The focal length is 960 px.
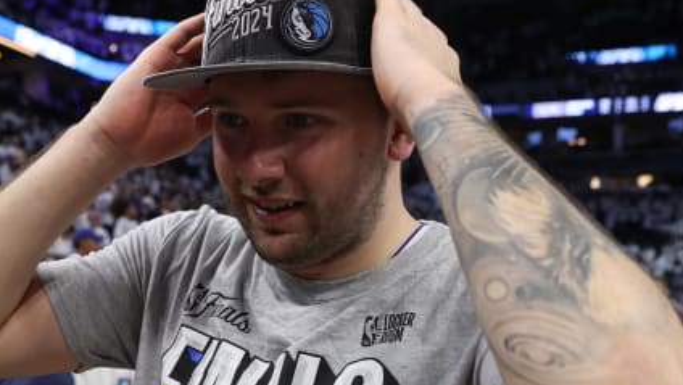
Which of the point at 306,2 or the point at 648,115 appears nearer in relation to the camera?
the point at 306,2

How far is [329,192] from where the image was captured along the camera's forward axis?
116cm

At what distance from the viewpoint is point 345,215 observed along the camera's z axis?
118 cm

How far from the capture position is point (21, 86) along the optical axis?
25583 millimetres

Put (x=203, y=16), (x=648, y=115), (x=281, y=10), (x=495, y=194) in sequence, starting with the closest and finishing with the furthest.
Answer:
(x=495, y=194) < (x=281, y=10) < (x=203, y=16) < (x=648, y=115)

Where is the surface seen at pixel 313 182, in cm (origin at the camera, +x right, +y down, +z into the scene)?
(-3, -1, 115)

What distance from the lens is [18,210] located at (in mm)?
1330

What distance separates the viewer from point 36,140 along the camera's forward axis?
19179mm

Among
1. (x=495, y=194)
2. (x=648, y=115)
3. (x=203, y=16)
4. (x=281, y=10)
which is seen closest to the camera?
(x=495, y=194)

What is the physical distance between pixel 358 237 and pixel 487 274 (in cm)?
31

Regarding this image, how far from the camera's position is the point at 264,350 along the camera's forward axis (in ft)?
3.91

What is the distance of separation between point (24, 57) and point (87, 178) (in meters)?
24.5

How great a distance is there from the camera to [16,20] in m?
23.2

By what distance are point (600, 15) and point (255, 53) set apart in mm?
29073

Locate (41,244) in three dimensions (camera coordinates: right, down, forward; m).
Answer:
(-0.42, 0.07, 1.33)

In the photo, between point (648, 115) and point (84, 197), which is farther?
point (648, 115)

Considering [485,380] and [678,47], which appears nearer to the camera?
[485,380]

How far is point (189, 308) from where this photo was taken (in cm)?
131

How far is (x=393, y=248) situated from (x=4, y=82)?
2586cm

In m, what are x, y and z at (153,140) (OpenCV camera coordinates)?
(-0.28, -0.08, 1.42)

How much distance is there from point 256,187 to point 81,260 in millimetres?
401

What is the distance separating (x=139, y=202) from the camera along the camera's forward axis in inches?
645

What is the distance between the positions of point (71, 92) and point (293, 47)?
2717 centimetres
